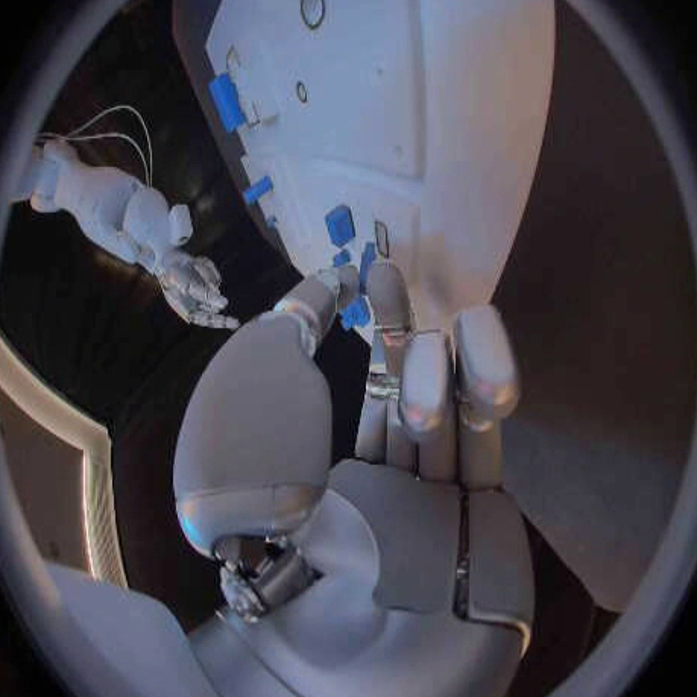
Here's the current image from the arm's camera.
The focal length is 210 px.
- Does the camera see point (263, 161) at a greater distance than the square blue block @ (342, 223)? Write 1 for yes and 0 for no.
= 1
